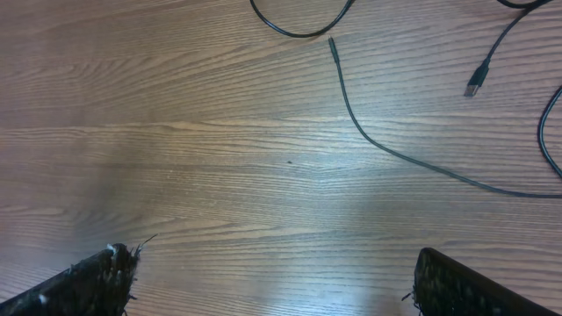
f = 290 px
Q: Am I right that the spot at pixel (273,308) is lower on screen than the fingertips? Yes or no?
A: Yes.
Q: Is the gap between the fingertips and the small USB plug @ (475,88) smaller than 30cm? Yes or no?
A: No.
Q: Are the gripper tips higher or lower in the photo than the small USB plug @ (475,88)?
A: Lower.
